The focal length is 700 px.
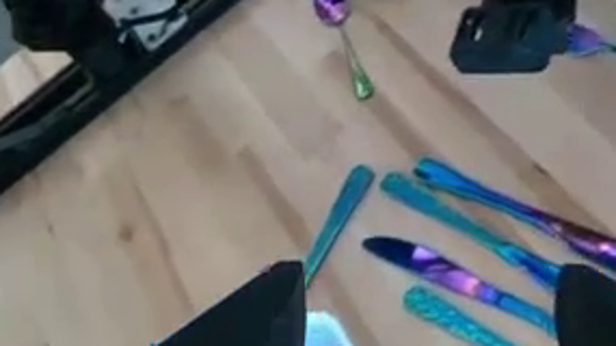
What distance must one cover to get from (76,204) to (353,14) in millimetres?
310

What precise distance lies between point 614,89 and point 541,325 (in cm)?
17.9

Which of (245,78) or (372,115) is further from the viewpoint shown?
(245,78)

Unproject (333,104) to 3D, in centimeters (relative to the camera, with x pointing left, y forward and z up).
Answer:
(-2.3, 59.3, 5.7)

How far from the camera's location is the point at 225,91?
0.658 metres

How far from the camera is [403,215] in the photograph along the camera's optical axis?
51.3 centimetres

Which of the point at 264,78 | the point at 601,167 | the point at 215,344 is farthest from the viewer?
the point at 264,78

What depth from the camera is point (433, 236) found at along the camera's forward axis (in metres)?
0.492

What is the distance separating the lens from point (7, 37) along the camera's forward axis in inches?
93.48

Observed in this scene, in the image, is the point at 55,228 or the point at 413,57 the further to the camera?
the point at 55,228

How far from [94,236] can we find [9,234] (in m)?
0.108

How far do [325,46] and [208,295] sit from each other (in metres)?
0.240

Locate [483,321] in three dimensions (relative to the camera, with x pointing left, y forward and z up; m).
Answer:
(-0.114, 0.448, -0.096)

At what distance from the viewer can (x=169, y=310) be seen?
1.860ft

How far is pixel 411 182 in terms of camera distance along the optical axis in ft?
1.709

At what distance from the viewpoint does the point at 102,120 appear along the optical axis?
0.717 m

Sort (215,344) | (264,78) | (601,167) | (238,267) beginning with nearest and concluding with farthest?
1. (215,344)
2. (601,167)
3. (238,267)
4. (264,78)

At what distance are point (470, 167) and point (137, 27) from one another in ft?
1.252

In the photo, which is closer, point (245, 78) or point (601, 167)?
point (601, 167)

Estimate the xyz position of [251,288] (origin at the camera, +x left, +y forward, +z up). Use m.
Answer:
(0.007, 0.095, -0.015)

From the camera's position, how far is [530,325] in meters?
0.432

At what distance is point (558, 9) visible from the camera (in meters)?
0.389

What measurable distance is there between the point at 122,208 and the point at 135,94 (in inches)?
5.06
